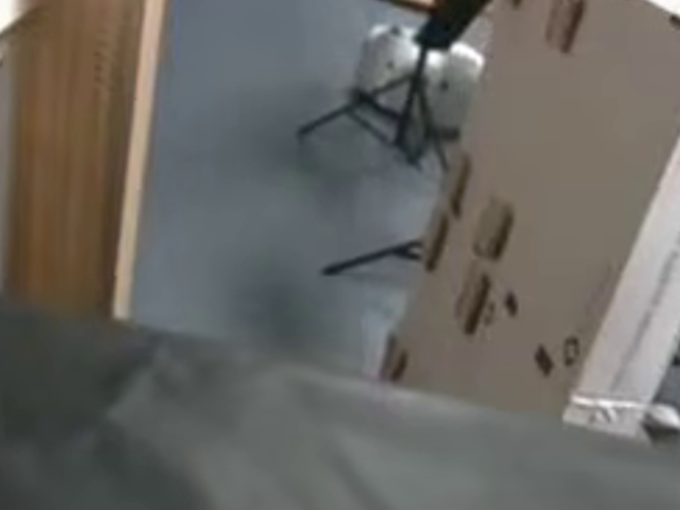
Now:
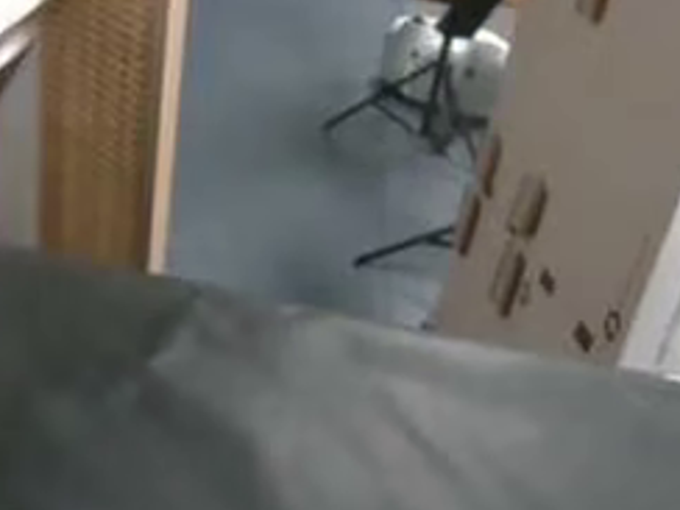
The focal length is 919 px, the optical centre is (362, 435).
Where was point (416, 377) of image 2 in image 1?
[365, 430]
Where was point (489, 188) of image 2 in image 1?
[456, 207]
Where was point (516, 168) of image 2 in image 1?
[483, 191]
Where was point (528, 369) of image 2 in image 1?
[473, 422]
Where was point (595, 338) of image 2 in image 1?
[554, 363]
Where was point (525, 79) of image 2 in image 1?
[495, 104]
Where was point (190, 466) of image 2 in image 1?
out of view
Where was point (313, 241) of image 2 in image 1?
[283, 249]
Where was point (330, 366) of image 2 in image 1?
[282, 417]
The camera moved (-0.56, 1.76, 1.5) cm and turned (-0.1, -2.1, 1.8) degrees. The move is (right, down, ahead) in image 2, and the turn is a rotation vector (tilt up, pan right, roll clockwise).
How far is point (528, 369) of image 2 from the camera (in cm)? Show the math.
Match in image 1: (473, 422)
Lens distortion: small
Without the rotation = (473, 422) rotated by (0.1, 2.1, -1.8) degrees = (507, 416)
Shift in y = 416 - 369 = 47 px
Pixels from centre = 416 - 435 = -19 px
Depth = (focal length * move down - pixels from centre * move ahead) / shift = (919 * 1.76 - (-19) * 1.5) / 47 = (1617.44 - (-28.5)) / 47 = 1645.94 / 47 = 35.0 cm
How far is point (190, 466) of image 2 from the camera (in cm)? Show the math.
Match in image 1: out of view, so can't triangulate
Depth by eye: about 26.7 cm
